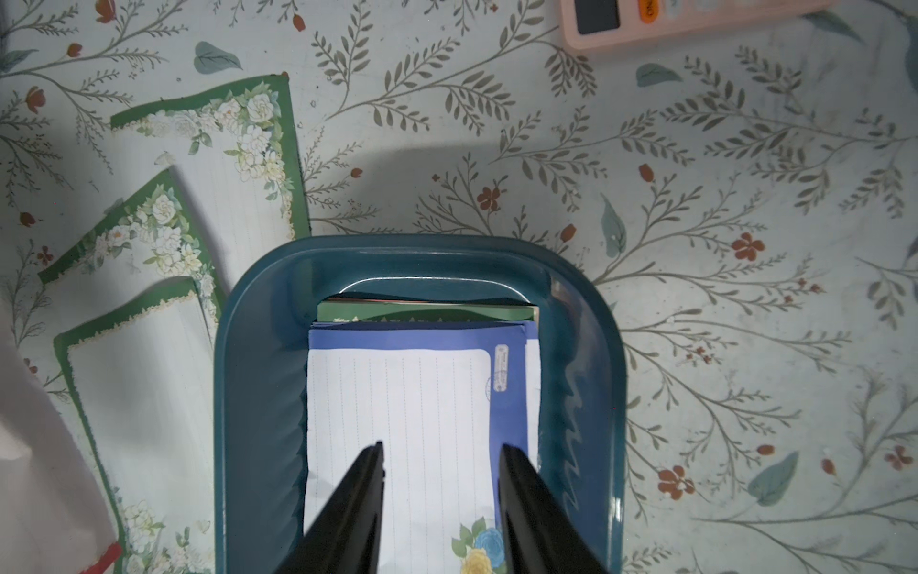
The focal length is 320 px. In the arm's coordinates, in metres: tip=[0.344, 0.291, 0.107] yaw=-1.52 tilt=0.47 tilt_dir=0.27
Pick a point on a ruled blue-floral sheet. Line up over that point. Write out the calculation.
Ruled blue-floral sheet: pixel (398, 422)
Spot straight below the gripper: (463, 381)
Offset right in the picture ~ -0.036 m
Offset up in the picture ~ -0.022 m
Picture right, in the arm's axes = (cos(yaw), sin(yaw)) = (cos(-1.52), sin(-1.52)) = (0.051, -0.999)
Picture up, in the arm's axes = (-sin(yaw), cos(yaw)) = (0.999, 0.051)
Move = offset right * picture right + offset up * picture up = -0.036 * (0.051, -0.999) + (-0.022) * (0.999, 0.051) = (-0.024, 0.035) m
Target = tip + move = (0.344, 0.291) + (-0.024, 0.035) = (0.320, 0.326) m
Length of the move = sqrt((-0.024)**2 + 0.035**2) = 0.042 m
Lined up before moving (within 0.02 m)? 0.042 >= 0.02, so no
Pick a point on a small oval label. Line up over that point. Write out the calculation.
Small oval label: pixel (500, 367)
Spot straight below the gripper: (463, 381)
Offset right in the picture ~ 0.019 m
Offset up in the picture ~ 0.007 m
Picture right, in the arm's axes = (cos(yaw), sin(yaw)) = (cos(-1.52), sin(-1.52)) = (0.051, -0.999)
Picture up, in the arm's axes = (-sin(yaw), cos(yaw)) = (0.999, 0.051)
Move = offset right * picture right + offset up * picture up = 0.019 * (0.051, -0.999) + 0.007 * (0.999, 0.051) = (0.008, -0.019) m
Target = tip + move = (0.344, 0.291) + (0.008, -0.019) = (0.352, 0.272) m
Length of the move = sqrt(0.008**2 + (-0.019)**2) = 0.021 m
Lined up before moving (within 0.02 m)? 0.021 >= 0.02, so no
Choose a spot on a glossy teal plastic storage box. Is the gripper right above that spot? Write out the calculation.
Glossy teal plastic storage box: pixel (259, 398)
Spot straight below the gripper: (463, 381)
Offset right in the picture ~ -0.093 m
Offset up in the picture ~ -0.001 m
Picture right, in the arm's axes = (cos(yaw), sin(yaw)) = (cos(-1.52), sin(-1.52)) = (0.051, -0.999)
Picture up, in the arm's axes = (-sin(yaw), cos(yaw)) = (0.999, 0.051)
Move = offset right * picture right + offset up * picture up = -0.093 * (0.051, -0.999) + (-0.001) * (0.999, 0.051) = (-0.006, 0.093) m
Target = tip + move = (0.344, 0.291) + (-0.006, 0.093) = (0.338, 0.384) m
Length of the move = sqrt((-0.006)**2 + 0.093**2) = 0.093 m
Lined up (within 0.02 m)? 0.093 >= 0.02, so no
